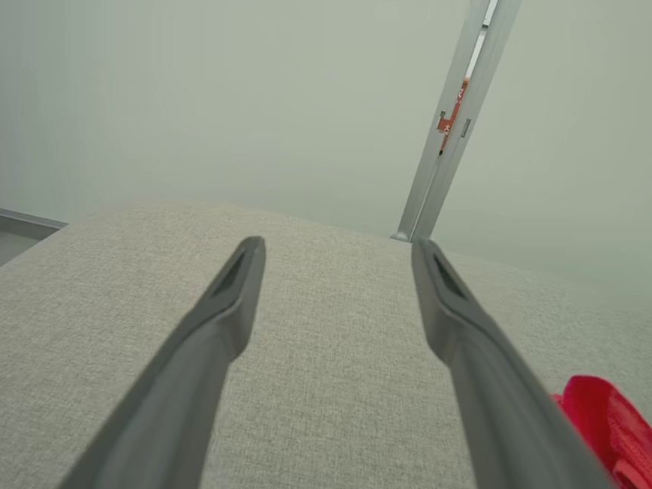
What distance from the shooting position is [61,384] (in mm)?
223

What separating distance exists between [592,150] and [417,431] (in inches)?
27.55

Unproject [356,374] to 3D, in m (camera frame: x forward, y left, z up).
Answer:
(0.266, -0.021, -0.093)

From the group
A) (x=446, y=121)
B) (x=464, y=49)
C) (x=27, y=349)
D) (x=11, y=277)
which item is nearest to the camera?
(x=27, y=349)

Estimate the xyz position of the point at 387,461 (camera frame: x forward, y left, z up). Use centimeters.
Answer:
(21.8, -3.6, -12.8)

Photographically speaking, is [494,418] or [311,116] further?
[311,116]

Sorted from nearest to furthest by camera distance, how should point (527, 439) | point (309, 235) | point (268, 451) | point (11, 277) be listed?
point (527, 439) → point (268, 451) → point (11, 277) → point (309, 235)

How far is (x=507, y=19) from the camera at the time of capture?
597 millimetres

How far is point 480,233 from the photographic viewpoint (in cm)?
78.6

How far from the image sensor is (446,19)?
1.988ft

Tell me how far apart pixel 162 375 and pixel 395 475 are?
0.20 meters

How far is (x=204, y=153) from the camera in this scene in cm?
75.7

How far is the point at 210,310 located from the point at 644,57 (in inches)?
33.48

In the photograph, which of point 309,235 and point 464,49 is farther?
point 464,49

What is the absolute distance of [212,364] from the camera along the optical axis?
0.238 ft

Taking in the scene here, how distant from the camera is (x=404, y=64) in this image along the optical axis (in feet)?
2.12

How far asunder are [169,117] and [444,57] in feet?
1.78

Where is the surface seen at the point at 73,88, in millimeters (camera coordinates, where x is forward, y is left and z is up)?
(715, 514, 317)

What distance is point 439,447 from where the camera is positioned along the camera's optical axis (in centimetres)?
23.2

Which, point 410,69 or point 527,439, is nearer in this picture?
point 527,439

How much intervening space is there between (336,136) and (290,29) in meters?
0.21

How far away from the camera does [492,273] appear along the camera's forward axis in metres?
0.45

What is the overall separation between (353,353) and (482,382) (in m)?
0.22
